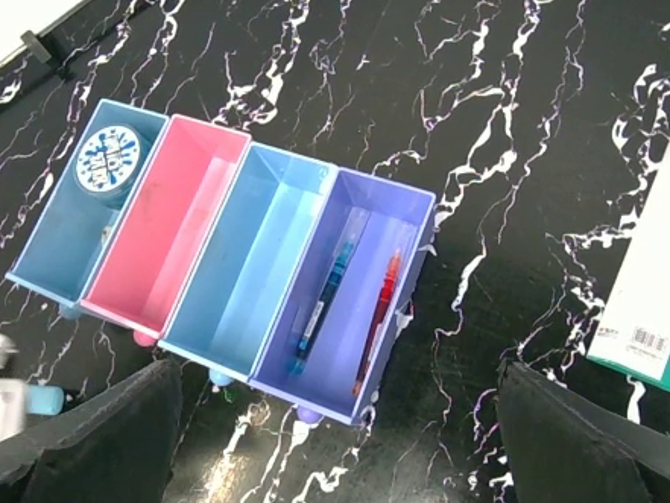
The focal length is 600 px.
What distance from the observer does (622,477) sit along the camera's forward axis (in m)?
0.081

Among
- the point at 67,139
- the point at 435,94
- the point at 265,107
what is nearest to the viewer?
the point at 435,94

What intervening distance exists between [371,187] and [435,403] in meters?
0.167

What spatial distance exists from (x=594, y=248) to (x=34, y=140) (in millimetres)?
532

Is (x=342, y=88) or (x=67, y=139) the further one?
(x=67, y=139)

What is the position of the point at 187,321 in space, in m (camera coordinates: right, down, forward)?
(-0.111, 0.053, 0.446)

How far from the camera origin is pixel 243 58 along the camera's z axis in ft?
1.894

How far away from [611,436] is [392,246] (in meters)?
0.389

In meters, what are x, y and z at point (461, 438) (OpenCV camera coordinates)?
(0.093, 0.137, 0.426)

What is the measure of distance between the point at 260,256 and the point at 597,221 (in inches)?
10.61

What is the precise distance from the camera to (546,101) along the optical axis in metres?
0.495

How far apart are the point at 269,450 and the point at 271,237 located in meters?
0.174

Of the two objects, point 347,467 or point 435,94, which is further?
point 435,94

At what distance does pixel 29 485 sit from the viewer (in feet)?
0.252

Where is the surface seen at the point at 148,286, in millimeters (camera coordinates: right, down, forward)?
(-160, 30, 510)

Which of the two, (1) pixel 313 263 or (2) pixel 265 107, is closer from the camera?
(1) pixel 313 263

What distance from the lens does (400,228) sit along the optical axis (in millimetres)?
482

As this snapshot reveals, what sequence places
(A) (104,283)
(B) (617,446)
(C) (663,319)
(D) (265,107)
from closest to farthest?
(B) (617,446) < (C) (663,319) < (A) (104,283) < (D) (265,107)

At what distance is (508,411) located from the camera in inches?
5.40

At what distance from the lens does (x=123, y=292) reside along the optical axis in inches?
19.07

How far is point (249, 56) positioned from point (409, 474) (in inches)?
15.80

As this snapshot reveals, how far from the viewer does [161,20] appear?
615 mm

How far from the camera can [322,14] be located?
57.3 cm
